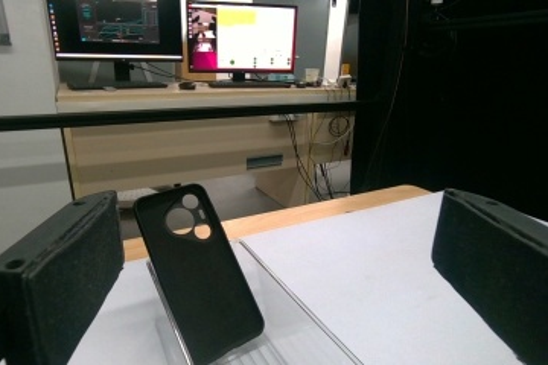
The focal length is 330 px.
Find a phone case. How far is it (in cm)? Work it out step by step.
Position in the image: (198, 272)
Opposite edges: (159, 287), (233, 254)
Apparent span = √((233 − 159)² + (287 − 254)²) = 81 px
True span ≈ 7.8 cm
Distance = focal length × true span ÷ apparent span = 330 × 7.8 ÷ 81 = 31.8 cm
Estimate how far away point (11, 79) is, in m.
1.121
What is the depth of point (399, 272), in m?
0.424
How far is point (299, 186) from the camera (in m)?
1.920
